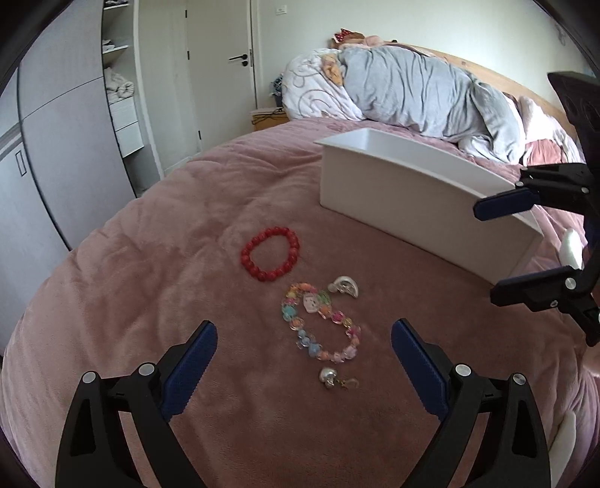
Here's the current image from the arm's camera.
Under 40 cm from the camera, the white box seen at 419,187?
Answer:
yes
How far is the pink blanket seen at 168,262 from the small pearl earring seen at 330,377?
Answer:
20.9 cm
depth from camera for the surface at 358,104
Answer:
78.1 cm
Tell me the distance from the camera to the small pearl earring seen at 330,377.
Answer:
15.7 cm
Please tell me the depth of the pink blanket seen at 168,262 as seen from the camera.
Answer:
23.4 cm
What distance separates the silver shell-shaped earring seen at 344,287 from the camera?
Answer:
21.8 cm
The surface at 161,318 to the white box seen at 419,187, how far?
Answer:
29.3 cm
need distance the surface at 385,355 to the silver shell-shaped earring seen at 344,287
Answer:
7.6 cm
